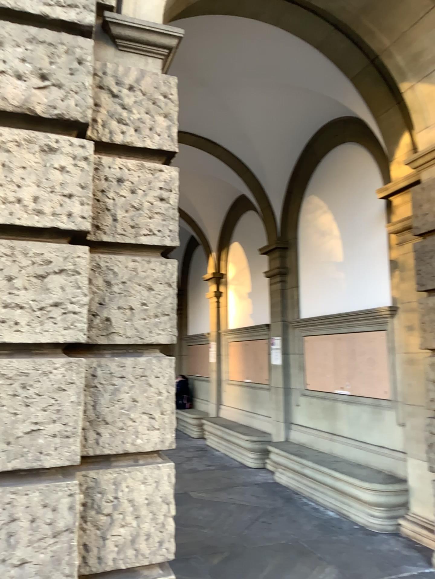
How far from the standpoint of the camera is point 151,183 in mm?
2484

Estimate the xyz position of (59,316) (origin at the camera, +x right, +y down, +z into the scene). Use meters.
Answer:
(-0.69, 0.15, 2.09)

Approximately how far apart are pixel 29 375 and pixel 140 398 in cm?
55

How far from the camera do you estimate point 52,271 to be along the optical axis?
210 centimetres

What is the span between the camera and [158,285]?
242 cm

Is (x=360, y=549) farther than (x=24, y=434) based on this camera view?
Yes

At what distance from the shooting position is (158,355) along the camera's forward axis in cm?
237

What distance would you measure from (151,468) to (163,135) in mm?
1679

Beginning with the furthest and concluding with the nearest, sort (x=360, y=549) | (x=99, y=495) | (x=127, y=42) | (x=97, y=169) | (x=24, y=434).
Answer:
(x=360, y=549) → (x=127, y=42) → (x=97, y=169) → (x=99, y=495) → (x=24, y=434)

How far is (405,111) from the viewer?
14.4ft

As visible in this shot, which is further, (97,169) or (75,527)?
(97,169)

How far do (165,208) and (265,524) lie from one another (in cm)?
364

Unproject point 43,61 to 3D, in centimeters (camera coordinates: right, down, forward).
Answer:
(-80, -103, 221)

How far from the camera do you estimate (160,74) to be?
2.62 metres

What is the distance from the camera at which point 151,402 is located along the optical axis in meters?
2.33

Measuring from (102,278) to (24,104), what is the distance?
0.85 meters

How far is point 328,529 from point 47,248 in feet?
13.1

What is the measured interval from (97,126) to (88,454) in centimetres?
158

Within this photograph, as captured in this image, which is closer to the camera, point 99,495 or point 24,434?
point 24,434

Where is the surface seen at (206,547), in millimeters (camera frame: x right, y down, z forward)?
(-93, 2360, 4273)

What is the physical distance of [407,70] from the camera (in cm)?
423

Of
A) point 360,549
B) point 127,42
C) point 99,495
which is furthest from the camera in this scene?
point 360,549

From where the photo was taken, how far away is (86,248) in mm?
2295
